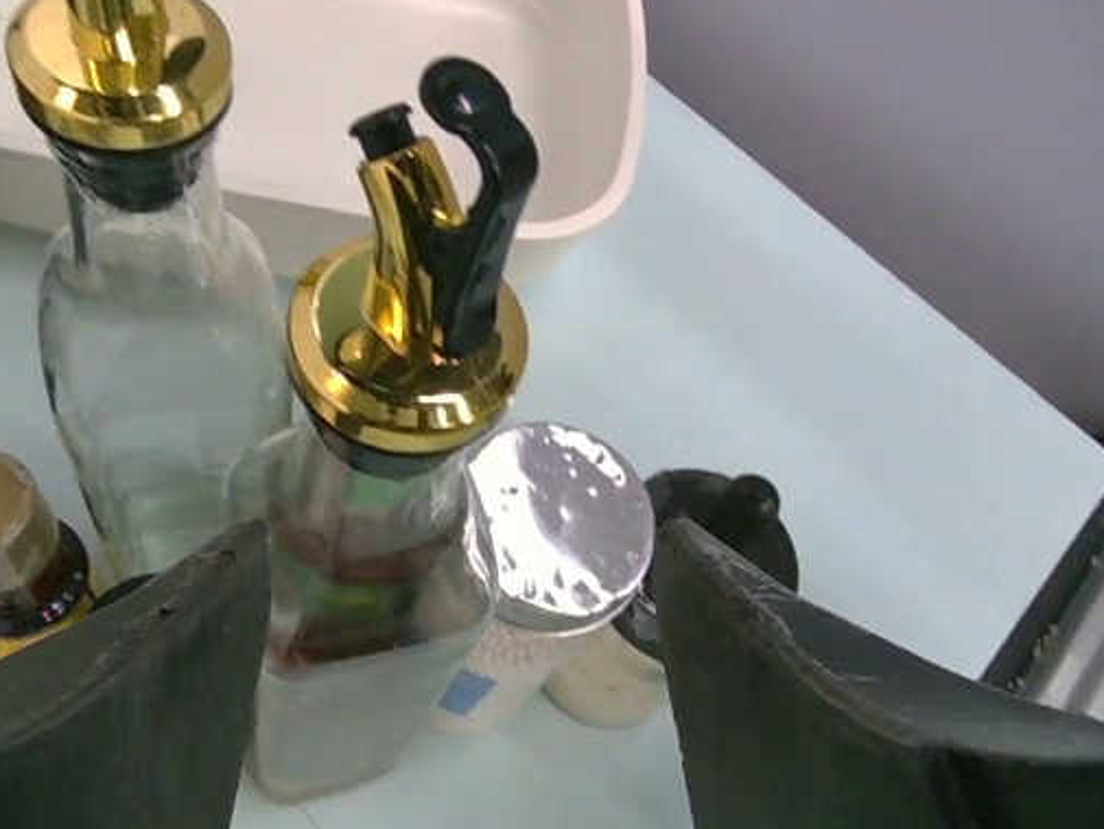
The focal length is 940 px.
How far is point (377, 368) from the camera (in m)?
0.136
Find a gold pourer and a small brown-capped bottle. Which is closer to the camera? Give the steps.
Gold pourer: pixel (119, 44), depth ≈ 14.5 cm
Small brown-capped bottle: pixel (9, 554), depth ≈ 22.2 cm
Compare the depths: 14.5 < 22.2
Answer: gold pourer
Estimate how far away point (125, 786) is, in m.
0.089
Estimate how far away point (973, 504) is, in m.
0.467
